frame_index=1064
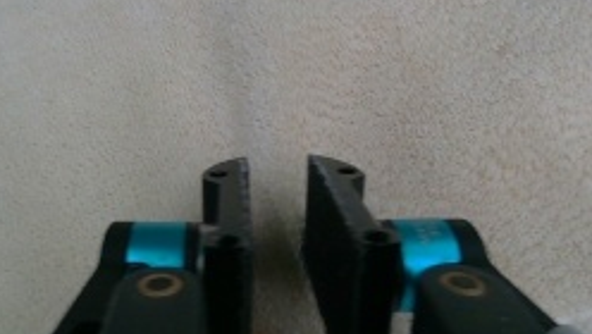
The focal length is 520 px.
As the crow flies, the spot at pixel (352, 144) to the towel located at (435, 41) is 0.038 meters.
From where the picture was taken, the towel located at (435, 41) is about 0.155 meters away.
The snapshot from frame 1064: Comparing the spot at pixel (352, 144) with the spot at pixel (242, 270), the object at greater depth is the spot at pixel (352, 144).
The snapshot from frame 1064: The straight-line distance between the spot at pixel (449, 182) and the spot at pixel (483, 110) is 0.022 meters.
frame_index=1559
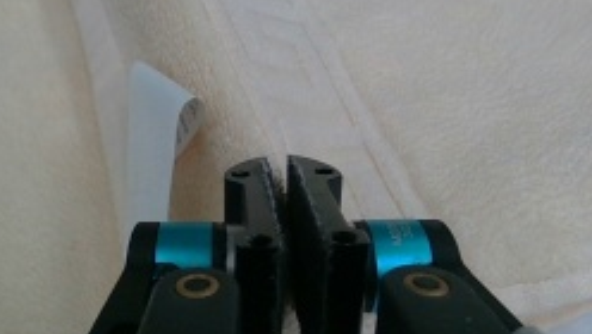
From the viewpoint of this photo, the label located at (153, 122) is 0.142 meters away.
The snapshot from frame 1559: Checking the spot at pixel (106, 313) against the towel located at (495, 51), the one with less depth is the spot at pixel (106, 313).
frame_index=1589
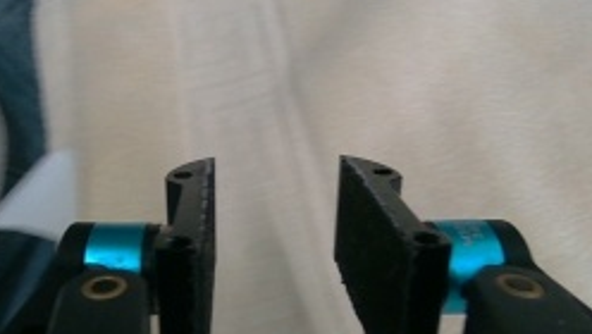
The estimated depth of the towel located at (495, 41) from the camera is 0.208 meters.
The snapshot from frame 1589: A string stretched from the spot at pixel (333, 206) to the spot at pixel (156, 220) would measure 0.058 meters.
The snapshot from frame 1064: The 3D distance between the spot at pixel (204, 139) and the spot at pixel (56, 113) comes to 0.050 meters.
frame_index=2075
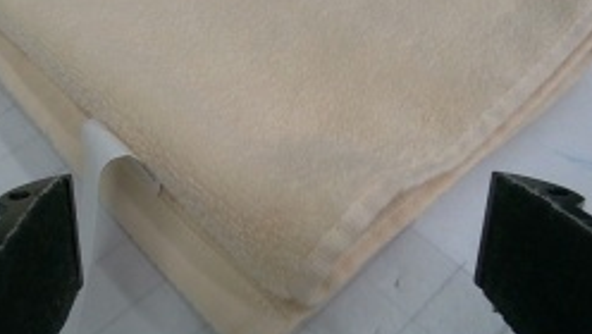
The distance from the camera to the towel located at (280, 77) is 0.174 meters.
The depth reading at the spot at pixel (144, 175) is 0.163 meters.
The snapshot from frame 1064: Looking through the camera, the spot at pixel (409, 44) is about 0.155 meters away.
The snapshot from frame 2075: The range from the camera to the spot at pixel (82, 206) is 0.162 meters.
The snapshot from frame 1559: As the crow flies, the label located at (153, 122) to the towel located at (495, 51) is 0.120 meters.
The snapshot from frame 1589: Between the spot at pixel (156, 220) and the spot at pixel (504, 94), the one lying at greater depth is the spot at pixel (504, 94).
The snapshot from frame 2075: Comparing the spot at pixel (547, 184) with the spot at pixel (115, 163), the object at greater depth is the spot at pixel (115, 163).
